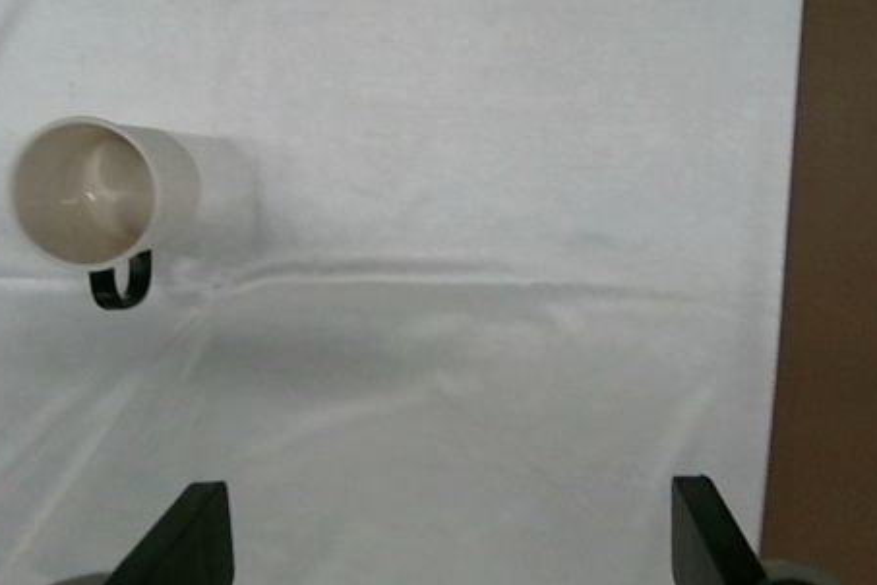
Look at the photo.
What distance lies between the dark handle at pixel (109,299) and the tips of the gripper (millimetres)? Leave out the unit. 412
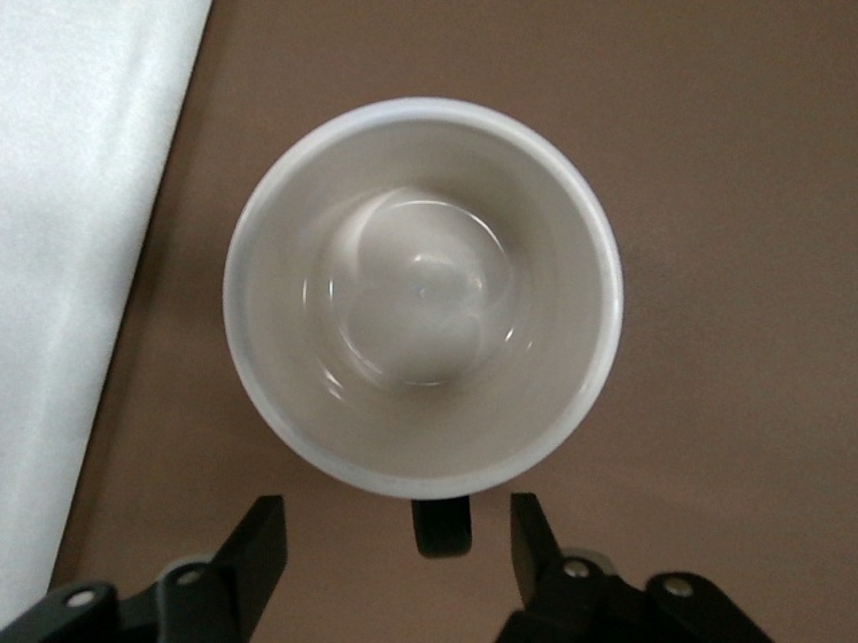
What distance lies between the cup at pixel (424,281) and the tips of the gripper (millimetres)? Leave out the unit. 86
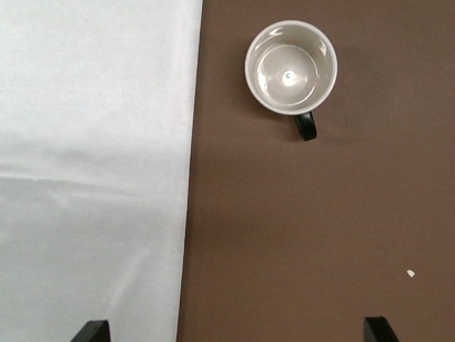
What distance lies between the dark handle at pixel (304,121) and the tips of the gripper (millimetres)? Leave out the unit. 358
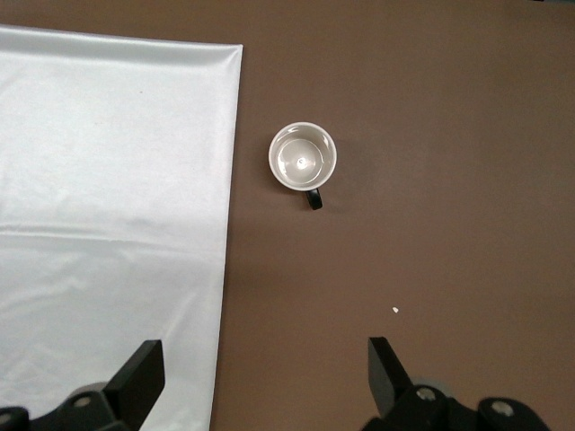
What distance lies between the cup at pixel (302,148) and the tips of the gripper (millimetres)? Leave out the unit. 432
